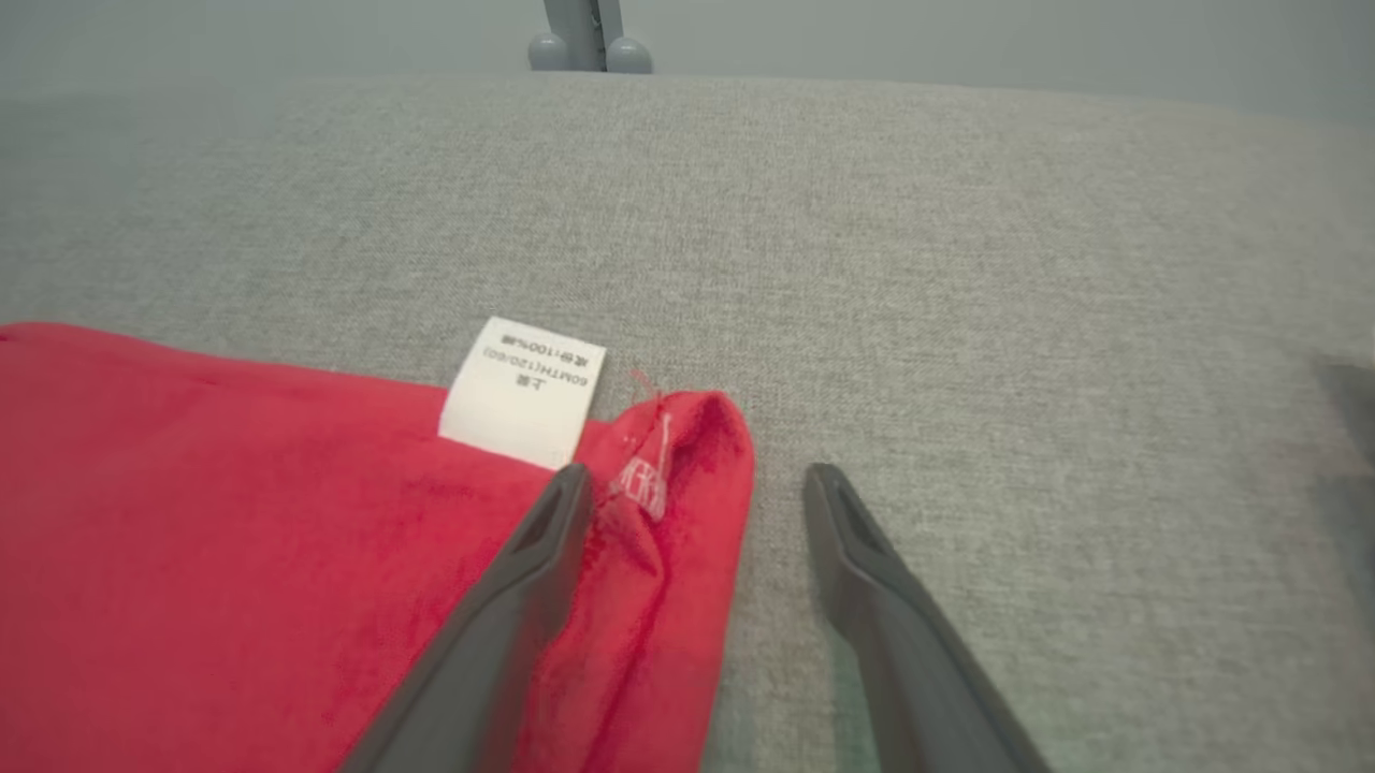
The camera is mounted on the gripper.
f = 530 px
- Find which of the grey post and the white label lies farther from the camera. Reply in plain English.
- The grey post is further.
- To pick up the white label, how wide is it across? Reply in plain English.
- Probably around 2.7 cm.
